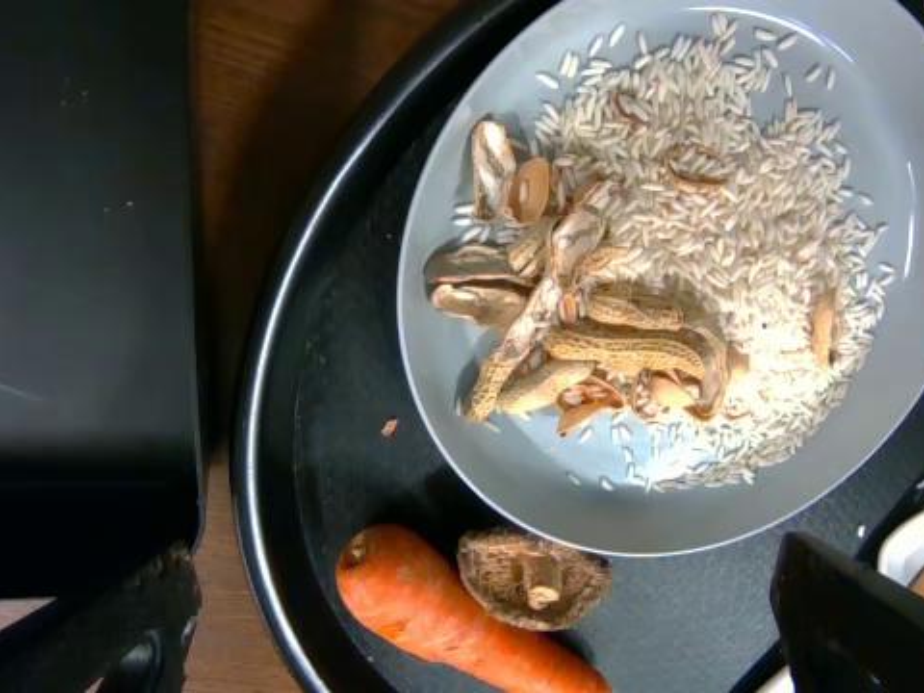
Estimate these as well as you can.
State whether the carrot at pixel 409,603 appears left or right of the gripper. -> Left.
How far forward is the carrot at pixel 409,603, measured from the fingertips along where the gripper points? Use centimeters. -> About 7.3 cm.
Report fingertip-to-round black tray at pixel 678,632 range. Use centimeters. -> About 20.3 cm.
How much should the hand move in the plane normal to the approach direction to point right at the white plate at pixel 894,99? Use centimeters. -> Right 12.4 cm / up 5.7 cm.
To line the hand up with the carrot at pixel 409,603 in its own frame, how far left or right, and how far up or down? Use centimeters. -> Left 2.6 cm / down 8.9 cm.
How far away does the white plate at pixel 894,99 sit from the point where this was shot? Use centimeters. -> About 19.0 cm.
